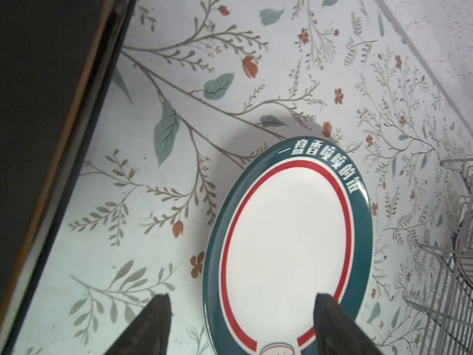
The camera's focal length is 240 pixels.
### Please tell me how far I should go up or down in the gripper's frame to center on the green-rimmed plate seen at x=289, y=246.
7.3 centimeters down

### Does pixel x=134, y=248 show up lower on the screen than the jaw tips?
no

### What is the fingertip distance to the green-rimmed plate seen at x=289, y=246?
14.0 centimeters

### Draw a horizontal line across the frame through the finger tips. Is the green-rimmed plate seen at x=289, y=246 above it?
yes

